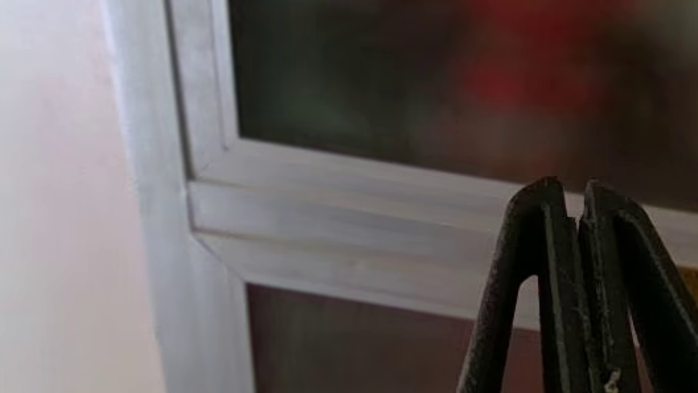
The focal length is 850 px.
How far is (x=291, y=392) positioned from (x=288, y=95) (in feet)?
0.778

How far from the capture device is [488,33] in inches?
17.85

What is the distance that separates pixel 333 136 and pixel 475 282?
126 mm

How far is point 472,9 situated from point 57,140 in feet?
1.713

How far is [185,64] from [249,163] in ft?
0.226

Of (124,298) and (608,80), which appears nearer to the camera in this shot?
(608,80)

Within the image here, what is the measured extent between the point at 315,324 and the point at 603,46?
10.84 inches

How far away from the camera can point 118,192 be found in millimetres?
864

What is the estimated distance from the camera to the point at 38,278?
96.1 centimetres

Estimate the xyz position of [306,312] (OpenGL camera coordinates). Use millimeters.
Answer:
(-27, -78, -590)

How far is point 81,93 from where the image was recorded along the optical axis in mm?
815

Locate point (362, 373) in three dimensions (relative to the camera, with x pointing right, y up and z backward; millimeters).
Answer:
(11, -124, -606)

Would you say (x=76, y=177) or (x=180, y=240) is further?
(x=76, y=177)

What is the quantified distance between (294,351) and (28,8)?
38.8 cm

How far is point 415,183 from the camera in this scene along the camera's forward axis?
0.513m

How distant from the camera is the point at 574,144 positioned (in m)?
0.471

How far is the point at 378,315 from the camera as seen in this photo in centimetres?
57.3

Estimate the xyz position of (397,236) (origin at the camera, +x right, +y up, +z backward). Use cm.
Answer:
(3.1, -2.4, -53.4)

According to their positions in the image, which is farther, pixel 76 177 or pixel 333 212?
pixel 76 177

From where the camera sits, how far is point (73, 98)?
0.821 m

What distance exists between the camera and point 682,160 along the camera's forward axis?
0.456m
